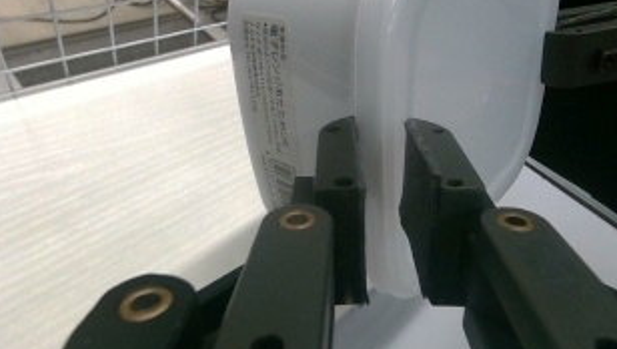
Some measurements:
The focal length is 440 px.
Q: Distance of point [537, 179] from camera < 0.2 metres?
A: no
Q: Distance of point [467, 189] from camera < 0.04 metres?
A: no
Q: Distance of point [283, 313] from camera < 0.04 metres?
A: no
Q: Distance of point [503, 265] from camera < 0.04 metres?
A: no
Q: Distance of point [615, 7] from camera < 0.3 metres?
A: yes
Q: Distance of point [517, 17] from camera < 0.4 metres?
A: yes
